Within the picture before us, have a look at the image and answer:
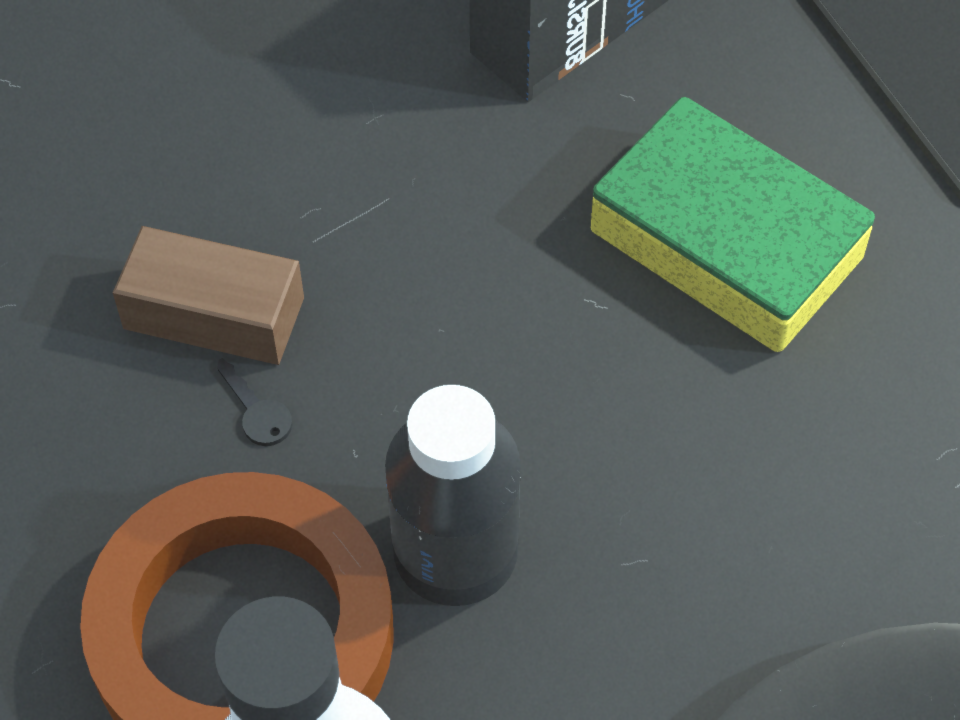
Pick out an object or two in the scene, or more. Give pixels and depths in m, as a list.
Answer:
- bottle (453, 498): 0.695 m
- block (209, 295): 0.796 m

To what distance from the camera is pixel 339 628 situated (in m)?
0.73

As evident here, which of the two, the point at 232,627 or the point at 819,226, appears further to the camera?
the point at 819,226

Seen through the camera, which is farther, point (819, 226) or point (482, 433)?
point (819, 226)

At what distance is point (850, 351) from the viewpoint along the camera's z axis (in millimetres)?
816

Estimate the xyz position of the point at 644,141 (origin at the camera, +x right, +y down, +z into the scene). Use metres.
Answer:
(0.068, -0.091, 0.833)

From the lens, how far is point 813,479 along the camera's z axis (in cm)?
78.6

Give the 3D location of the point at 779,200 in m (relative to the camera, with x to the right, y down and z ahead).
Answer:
(0.122, -0.065, 0.818)

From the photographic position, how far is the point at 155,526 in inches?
29.54

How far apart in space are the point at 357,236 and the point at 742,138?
0.545 ft

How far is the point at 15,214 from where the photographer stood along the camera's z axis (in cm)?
85.3

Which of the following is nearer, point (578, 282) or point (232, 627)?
point (232, 627)

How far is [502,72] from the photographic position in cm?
88.4

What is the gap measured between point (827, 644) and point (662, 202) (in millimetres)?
195

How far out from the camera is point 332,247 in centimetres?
84.4

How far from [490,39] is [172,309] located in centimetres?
19.0

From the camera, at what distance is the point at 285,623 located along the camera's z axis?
1.659 feet

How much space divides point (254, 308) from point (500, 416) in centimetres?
10.7
